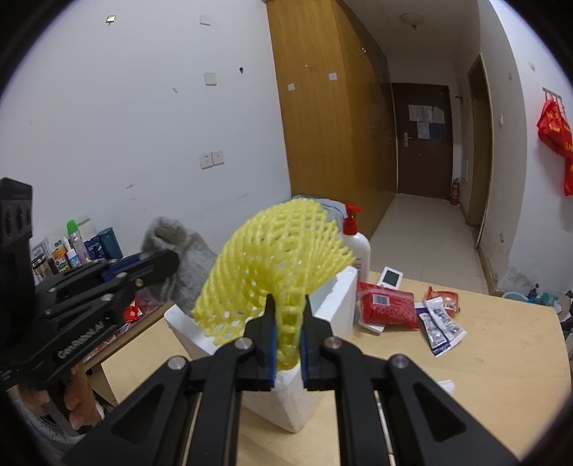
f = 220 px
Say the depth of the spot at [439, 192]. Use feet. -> 10.1
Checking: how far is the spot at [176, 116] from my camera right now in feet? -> 3.0
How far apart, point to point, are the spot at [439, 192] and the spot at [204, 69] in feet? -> 12.5
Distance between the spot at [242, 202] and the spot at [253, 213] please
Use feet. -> 0.4
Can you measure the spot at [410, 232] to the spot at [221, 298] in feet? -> 8.4
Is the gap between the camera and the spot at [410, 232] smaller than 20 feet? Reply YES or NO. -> YES.
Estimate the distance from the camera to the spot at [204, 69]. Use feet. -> 3.1
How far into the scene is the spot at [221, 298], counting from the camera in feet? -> 0.4
